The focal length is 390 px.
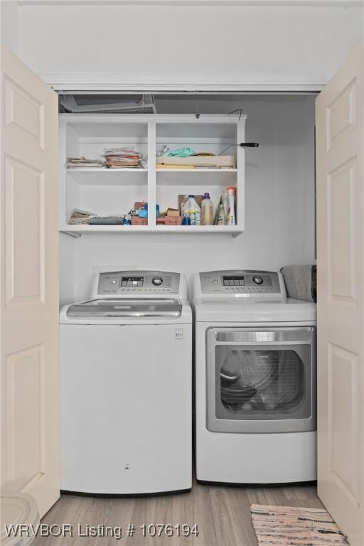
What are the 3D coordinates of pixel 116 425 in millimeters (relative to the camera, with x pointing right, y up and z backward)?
(-320, -743, -1913)

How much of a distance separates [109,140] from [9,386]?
1808 mm

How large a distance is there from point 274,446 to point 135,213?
159 cm

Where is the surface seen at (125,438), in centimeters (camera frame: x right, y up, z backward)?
(-28, -81, -191)

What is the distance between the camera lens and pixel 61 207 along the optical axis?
7.88ft

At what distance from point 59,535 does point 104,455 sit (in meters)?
0.36

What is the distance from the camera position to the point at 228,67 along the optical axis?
75.5 inches

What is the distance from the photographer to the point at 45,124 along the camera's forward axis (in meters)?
1.79

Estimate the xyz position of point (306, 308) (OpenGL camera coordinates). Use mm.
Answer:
(638, -185, -2020)

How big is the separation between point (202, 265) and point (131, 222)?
2.00ft

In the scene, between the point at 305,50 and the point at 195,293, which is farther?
the point at 195,293

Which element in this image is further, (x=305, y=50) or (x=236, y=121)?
(x=236, y=121)

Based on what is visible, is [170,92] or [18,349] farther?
[170,92]

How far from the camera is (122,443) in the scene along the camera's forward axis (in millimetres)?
1913

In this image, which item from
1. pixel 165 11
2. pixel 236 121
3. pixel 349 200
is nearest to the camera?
pixel 349 200

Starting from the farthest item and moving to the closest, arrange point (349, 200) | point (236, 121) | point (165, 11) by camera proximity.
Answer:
point (236, 121) > point (165, 11) > point (349, 200)

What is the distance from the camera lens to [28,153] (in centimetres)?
166

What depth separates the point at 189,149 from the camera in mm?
2480

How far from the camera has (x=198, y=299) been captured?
97.7 inches

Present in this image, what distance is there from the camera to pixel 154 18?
190cm

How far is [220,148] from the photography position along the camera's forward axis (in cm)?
272

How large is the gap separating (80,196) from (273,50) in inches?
60.1

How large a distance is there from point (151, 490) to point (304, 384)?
92cm
